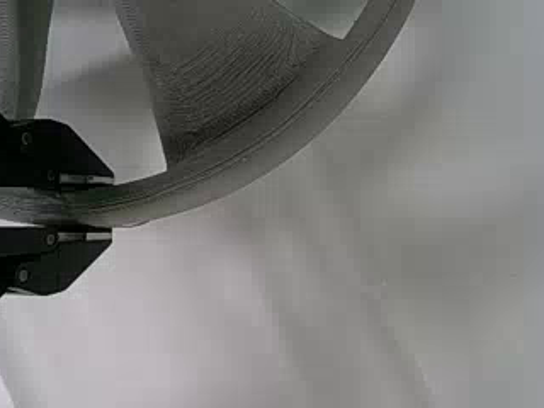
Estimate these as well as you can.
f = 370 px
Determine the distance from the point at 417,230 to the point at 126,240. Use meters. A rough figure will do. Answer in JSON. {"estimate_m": 0.20}
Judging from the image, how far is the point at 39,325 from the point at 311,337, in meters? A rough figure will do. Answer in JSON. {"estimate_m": 0.19}
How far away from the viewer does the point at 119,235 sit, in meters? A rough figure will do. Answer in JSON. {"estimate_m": 0.25}
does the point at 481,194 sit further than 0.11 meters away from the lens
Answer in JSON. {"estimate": true}
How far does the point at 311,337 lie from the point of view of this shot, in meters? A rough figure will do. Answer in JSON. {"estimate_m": 0.25}
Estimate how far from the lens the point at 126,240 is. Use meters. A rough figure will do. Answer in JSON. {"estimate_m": 0.25}
